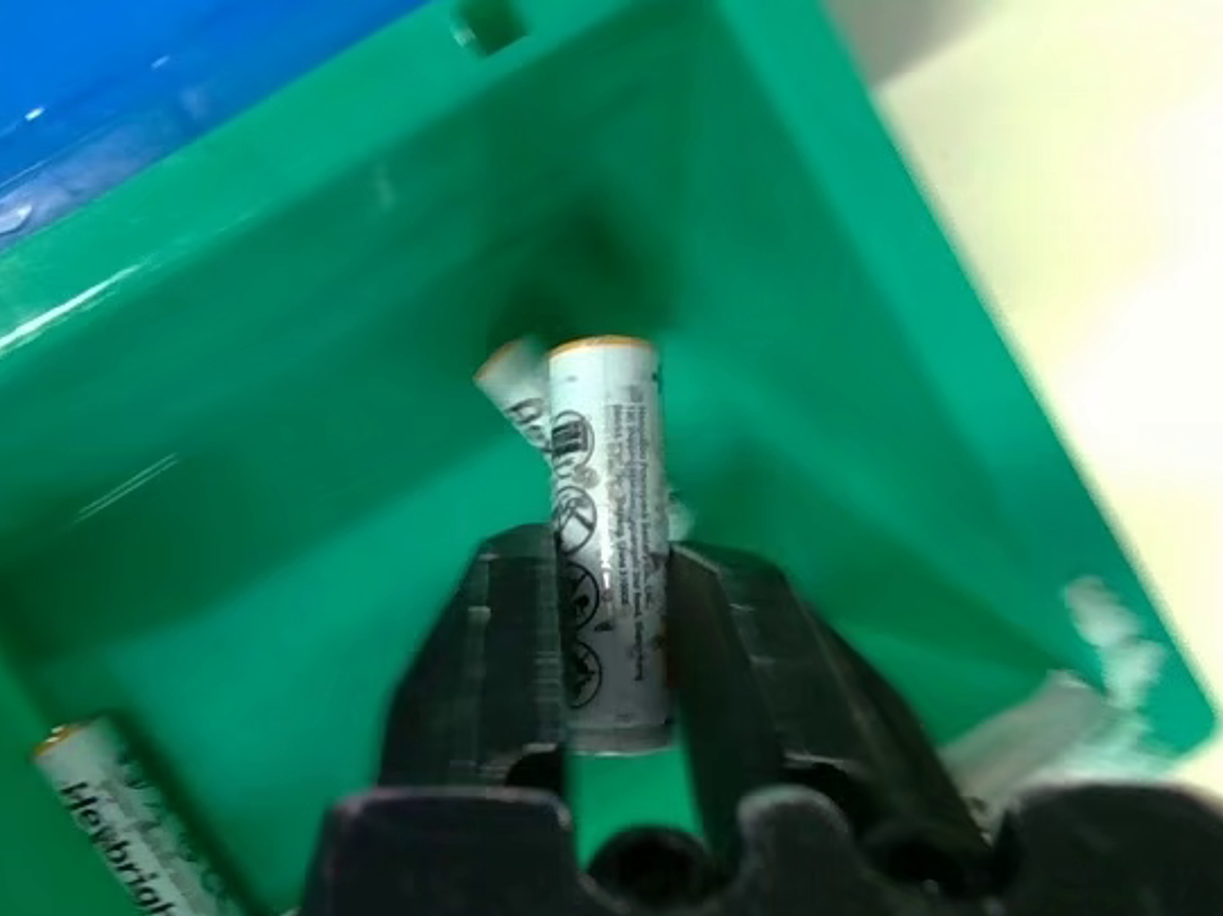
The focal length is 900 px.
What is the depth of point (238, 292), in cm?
10.5
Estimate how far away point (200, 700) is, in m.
0.17
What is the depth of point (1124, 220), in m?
0.18
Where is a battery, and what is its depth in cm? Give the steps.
Pixel: (604, 430)
Edge pixels: (599, 338), (628, 753)
Apparent size = sqrt((628 - 599)**2 + (753 - 338)**2) = 416 px
Real size ~ 4.9 cm
Distance = focal length * real size / apparent size = 900 * 4.9 / 416 = 10.6 cm
